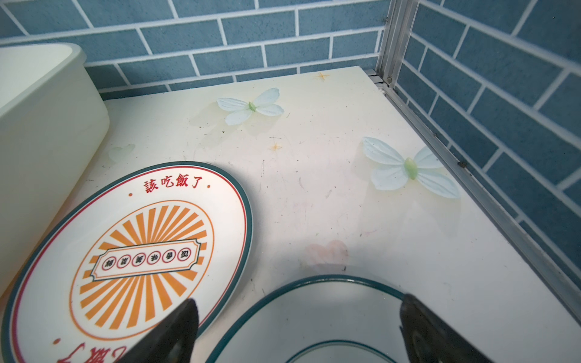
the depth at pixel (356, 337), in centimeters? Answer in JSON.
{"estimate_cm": 13.5}
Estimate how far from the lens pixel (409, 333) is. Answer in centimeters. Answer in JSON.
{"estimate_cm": 8.2}
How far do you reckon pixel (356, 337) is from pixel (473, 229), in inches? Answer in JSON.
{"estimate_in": 5.5}
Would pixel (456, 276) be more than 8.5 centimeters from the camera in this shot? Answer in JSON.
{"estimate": true}
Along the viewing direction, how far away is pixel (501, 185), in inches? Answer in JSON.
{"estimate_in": 9.8}
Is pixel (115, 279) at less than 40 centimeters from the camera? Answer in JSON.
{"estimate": true}
